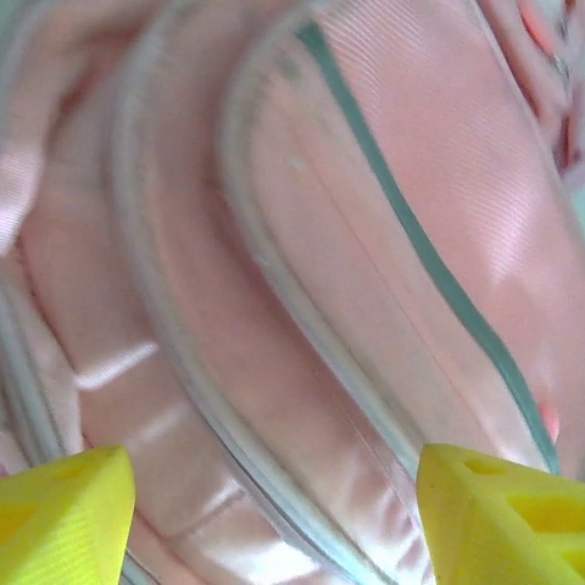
| forward distance from the gripper tips along the gripper's axis to the bag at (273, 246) (inches) | 2.0 |
